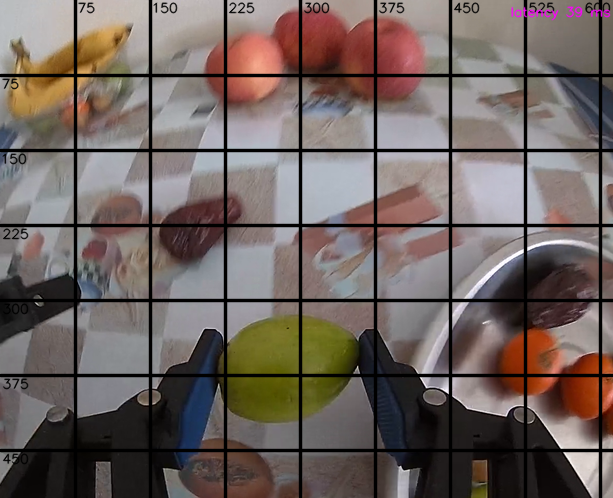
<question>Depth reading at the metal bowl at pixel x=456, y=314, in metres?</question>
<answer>0.139</answer>
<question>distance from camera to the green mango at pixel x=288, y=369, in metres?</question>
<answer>0.098</answer>
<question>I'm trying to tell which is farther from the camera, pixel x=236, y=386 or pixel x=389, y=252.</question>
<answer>pixel x=389, y=252</answer>
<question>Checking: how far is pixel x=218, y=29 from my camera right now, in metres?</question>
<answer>0.342</answer>
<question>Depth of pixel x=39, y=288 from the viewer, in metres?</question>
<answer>0.109</answer>
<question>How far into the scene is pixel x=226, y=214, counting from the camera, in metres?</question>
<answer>0.192</answer>
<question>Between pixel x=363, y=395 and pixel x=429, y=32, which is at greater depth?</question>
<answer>pixel x=429, y=32</answer>
